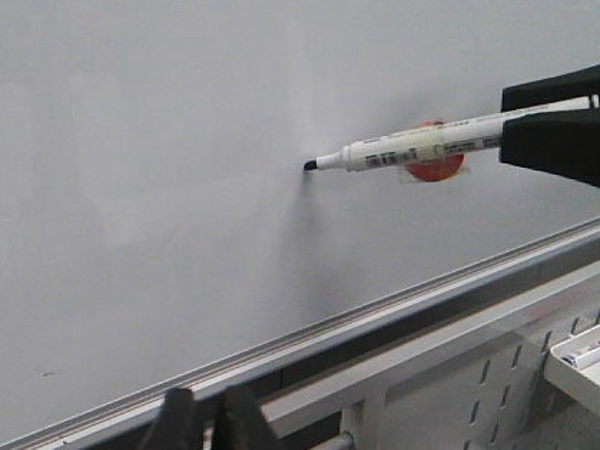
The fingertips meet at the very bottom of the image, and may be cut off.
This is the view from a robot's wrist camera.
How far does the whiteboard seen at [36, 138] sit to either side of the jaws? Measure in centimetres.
6.4 centimetres to the left
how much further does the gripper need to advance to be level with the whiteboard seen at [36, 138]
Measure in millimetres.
172 millimetres
